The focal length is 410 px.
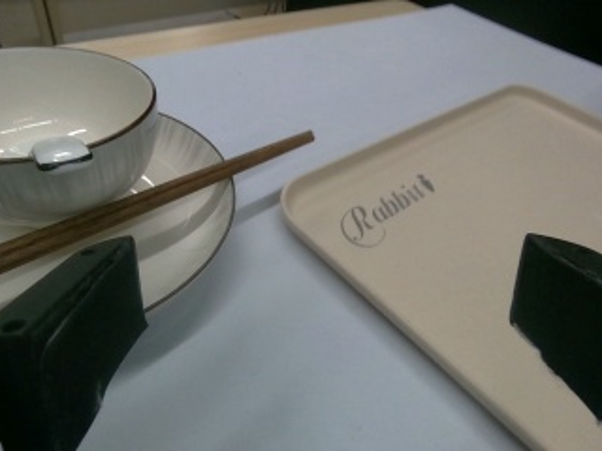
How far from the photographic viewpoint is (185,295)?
0.209m

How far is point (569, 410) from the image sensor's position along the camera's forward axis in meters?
0.203

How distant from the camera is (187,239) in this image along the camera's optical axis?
8.82 inches

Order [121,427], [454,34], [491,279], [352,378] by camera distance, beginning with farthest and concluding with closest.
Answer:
[454,34], [491,279], [352,378], [121,427]

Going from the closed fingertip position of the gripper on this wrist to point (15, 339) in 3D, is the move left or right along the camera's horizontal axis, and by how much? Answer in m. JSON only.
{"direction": "left", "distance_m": 0.044}

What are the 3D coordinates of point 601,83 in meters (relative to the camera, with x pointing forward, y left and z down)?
(0.546, -0.391, -0.185)

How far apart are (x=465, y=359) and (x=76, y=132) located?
0.246 meters

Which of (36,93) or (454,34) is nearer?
(36,93)

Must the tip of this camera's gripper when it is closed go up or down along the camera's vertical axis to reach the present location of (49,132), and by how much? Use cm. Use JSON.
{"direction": "up", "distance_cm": 6.1}

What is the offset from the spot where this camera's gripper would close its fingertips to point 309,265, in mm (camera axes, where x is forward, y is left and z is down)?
(126, 0, 16)

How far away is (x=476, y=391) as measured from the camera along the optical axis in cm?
19.5

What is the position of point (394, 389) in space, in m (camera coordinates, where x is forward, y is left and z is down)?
(0.195, -0.044, 0.078)

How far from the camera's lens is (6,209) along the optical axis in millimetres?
168

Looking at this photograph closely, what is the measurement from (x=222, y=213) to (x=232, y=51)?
0.267m

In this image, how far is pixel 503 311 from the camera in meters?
0.239

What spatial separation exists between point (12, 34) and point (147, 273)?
1.416m

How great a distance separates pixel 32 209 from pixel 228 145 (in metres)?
0.158

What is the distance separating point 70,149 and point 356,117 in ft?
0.899

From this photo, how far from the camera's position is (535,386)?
0.683ft

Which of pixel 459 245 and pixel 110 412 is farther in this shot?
pixel 459 245

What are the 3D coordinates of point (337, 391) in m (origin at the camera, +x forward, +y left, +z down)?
(0.189, -0.017, 0.077)

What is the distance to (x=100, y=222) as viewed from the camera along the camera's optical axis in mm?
187

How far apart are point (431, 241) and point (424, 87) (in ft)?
0.787

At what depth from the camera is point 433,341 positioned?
21.5 centimetres

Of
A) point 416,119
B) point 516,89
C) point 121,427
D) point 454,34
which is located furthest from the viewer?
point 454,34

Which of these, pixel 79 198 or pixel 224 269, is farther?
pixel 224 269

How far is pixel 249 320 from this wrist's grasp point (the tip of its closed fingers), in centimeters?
10.6
